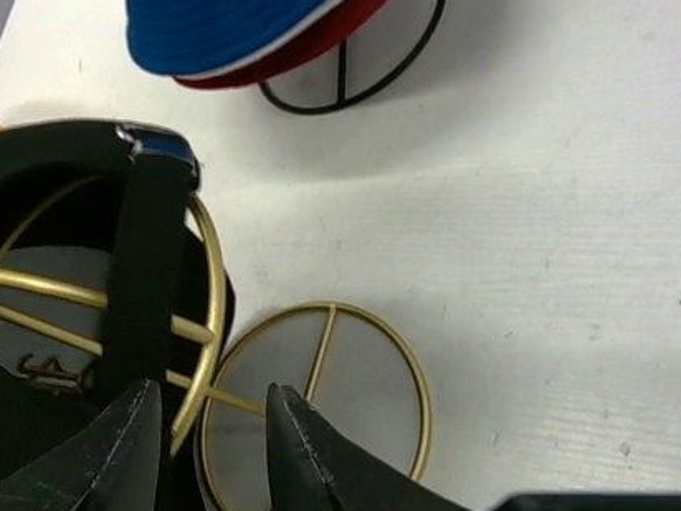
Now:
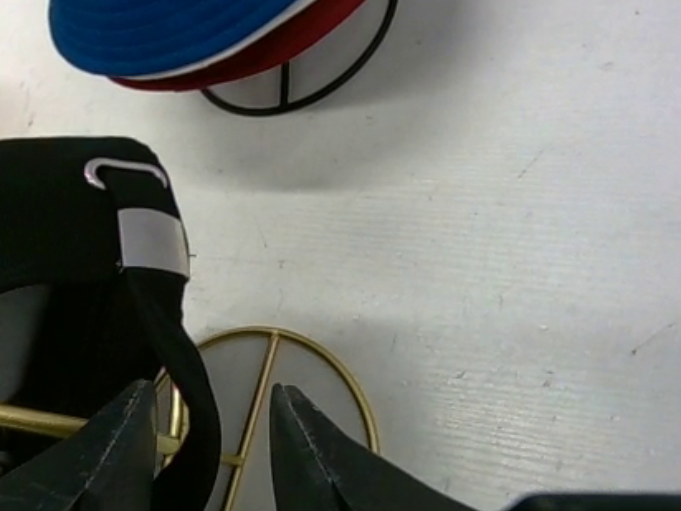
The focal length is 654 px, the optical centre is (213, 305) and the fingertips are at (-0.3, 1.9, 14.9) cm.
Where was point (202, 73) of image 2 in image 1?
[254, 67]
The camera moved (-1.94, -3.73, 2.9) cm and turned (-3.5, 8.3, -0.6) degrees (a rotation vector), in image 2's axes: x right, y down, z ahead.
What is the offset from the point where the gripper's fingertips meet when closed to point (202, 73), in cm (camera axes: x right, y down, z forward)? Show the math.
In image 1: (254, 67)
Lens distortion: small
Corrected for the turn = (254, 67) rotated by (3.5, -8.3, 0.6) degrees = (162, 20)
Parallax in y = 20 - 73 = -53 px
Pixels from centre = 20 - 305 = -285 px
Depth = (focal length * move down - pixels from centre * move ahead) / parallax = (654 * (-3.73) - (-285) * 2.9) / (-53) = (-2439.42 - (-826.5)) / (-53) = -1612.92 / (-53) = 30.4 cm
Right of the camera = (x - centre x) * depth / focal length = (202 - 213) * 30.4 / 654 = -0.5 cm
Down from the camera = (y - centre y) * depth / focal length = (73 - 305) * 30.4 / 654 = -10.8 cm
From the fingertips = (right, down, depth) - fingertips = (-0.5, -10.8, 30.4) - (-0.3, 1.9, 14.9) = (-0.2, -12.7, 15.5) cm
Would closing now pinch that exact spot? no
